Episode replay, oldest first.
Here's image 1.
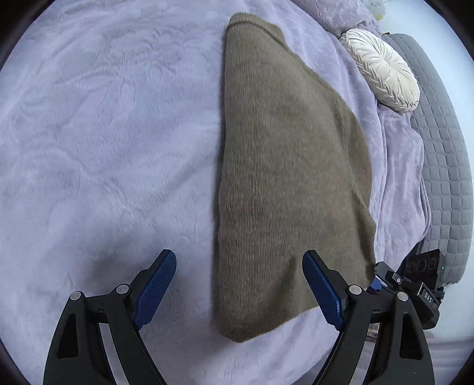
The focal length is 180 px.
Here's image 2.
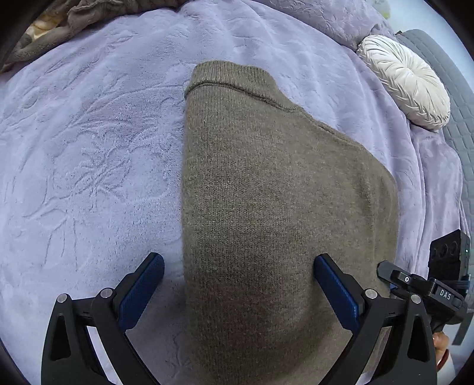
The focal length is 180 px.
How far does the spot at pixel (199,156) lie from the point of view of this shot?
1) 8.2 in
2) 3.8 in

2

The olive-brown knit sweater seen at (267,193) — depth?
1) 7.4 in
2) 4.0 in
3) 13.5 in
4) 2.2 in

2

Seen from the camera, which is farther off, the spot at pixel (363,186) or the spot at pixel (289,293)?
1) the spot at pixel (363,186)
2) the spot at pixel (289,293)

1

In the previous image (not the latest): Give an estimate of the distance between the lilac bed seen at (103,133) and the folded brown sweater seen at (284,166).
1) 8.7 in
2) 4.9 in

2

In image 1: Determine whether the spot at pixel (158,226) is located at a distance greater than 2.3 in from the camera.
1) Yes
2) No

1

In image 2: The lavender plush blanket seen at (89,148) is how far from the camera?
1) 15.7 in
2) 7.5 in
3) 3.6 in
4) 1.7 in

3

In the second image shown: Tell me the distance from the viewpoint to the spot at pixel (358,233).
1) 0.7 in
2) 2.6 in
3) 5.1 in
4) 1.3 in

3

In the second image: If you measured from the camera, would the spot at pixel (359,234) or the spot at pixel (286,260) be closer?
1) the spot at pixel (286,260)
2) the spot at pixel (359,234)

1

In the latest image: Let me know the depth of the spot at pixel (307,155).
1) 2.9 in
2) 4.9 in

2

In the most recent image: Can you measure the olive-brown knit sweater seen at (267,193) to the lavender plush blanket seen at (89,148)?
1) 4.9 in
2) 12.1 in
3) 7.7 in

1

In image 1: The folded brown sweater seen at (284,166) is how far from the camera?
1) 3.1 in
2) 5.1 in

2

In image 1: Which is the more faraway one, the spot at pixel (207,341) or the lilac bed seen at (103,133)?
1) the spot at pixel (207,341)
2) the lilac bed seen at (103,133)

1

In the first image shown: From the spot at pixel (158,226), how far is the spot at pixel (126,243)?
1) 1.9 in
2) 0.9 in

2

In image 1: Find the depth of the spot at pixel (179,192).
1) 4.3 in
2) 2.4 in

1

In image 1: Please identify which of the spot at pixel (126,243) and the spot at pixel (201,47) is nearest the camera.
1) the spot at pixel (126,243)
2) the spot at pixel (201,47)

1

